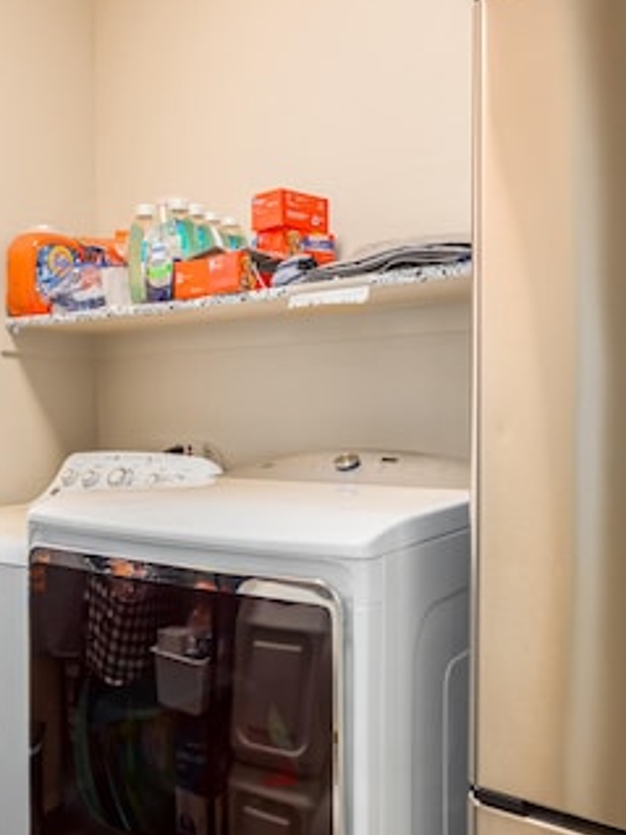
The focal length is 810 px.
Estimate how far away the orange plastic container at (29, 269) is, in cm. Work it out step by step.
Edge pixels: (43, 228), (43, 314)
Actual span ≈ 24.2 cm
Span in the image = 314 - 228 = 86 px
Distance from the camera = focal length · actual span / span in the image = 810 · 24.2 / 86 = 227.9 cm
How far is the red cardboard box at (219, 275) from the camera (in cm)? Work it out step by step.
Edge pixels: (172, 279), (252, 269)
Actual span ≈ 19.0 cm
Span in the image = √((252 - 172)² + (279 - 269)²) = 81 px
Distance from the camera = focal length · actual span / span in the image = 810 · 19.0 / 81 = 190.0 cm
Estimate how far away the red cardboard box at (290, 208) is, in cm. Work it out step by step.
Edge pixels: (250, 209), (330, 211)
Actual span ≈ 20.0 cm
Span in the image = √((330 - 250)² + (211 - 209)²) = 80 px
Distance from the camera = focal length · actual span / span in the image = 810 · 20.0 / 80 = 202.5 cm
